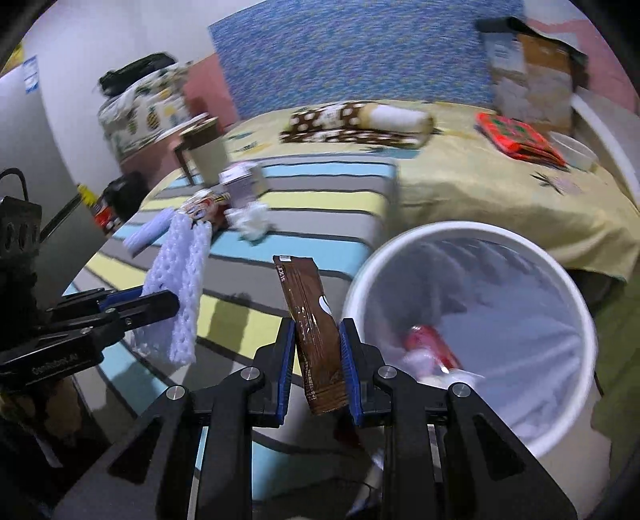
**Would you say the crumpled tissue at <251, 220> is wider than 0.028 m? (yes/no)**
Yes.

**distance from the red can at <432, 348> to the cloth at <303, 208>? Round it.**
0.25 m.

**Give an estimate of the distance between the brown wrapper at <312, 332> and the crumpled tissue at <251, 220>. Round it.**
0.20 m.

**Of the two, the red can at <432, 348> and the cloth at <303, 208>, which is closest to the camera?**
The red can.

